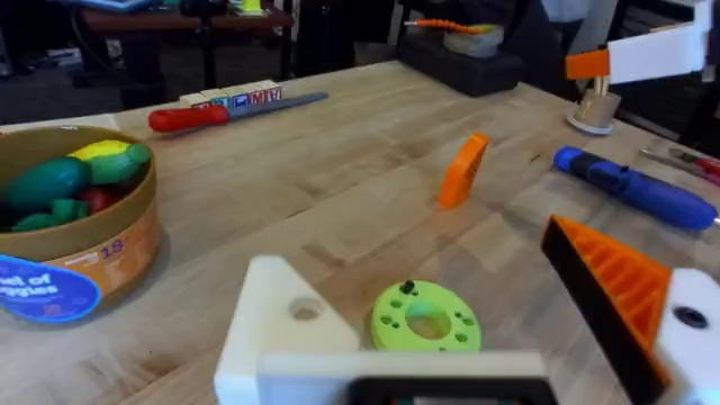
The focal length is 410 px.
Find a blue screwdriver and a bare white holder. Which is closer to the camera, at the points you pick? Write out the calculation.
Blue screwdriver: pixel (636, 190), depth ≈ 55.2 cm
Bare white holder: pixel (281, 326), depth ≈ 10.3 cm
Depths: 10.3 < 55.2
Closer: bare white holder
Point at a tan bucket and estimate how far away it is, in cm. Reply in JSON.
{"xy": [101, 252], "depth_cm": 27.7}
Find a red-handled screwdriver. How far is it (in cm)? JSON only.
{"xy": [237, 113], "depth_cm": 60.1}
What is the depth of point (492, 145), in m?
0.664
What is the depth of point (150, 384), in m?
0.279
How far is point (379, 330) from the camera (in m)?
0.321
